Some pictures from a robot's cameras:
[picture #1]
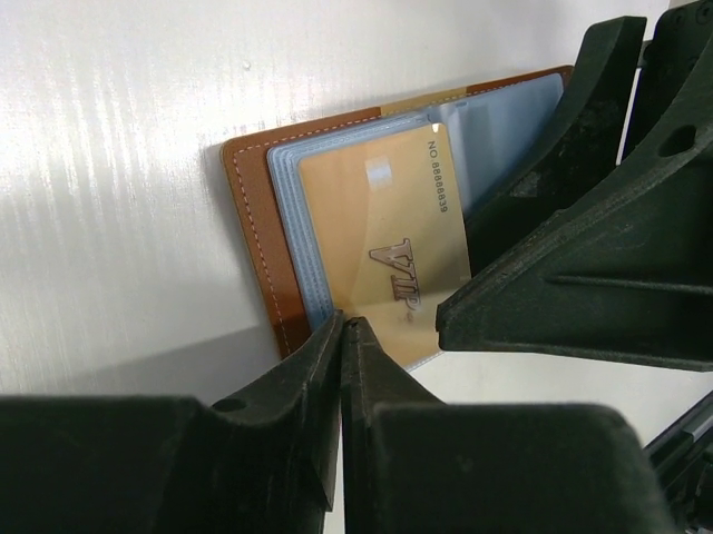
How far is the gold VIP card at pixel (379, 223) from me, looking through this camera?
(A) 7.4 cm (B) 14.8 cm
(B)
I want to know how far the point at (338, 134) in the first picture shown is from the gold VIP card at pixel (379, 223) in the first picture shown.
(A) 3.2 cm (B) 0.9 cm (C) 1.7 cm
(A)
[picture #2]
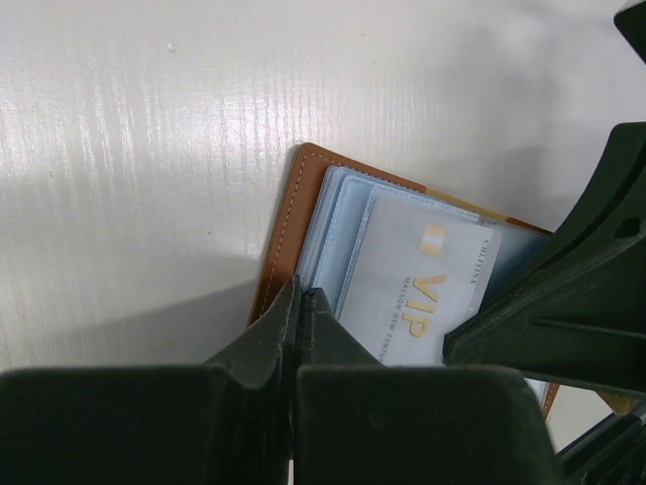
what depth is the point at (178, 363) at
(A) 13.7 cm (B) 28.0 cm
(A)
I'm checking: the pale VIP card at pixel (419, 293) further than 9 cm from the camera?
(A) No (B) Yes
(B)
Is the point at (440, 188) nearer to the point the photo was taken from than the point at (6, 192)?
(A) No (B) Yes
(A)
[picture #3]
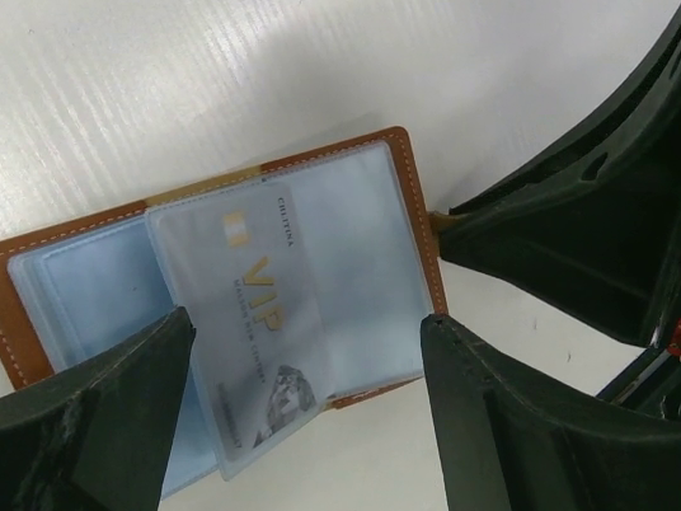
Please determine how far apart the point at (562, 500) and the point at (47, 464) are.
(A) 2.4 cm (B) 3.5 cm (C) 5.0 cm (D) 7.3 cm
(D)
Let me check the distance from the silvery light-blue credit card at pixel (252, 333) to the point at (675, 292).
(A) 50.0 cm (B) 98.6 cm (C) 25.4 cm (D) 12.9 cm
(D)
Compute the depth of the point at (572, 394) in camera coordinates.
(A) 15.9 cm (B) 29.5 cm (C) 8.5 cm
(C)
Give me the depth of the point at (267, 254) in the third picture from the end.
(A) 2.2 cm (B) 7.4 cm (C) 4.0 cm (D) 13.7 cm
(D)
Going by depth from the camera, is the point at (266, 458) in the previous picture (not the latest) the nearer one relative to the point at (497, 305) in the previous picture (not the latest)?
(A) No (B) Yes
(B)
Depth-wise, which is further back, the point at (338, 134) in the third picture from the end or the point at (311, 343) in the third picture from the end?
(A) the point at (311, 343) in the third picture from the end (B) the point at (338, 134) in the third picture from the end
(B)
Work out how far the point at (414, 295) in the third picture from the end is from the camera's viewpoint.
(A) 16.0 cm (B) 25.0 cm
(A)
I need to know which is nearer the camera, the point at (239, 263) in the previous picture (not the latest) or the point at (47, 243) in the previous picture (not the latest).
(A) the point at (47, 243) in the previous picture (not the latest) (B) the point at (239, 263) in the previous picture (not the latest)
(A)
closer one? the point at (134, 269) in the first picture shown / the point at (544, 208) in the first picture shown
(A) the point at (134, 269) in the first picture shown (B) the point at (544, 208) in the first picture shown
(A)
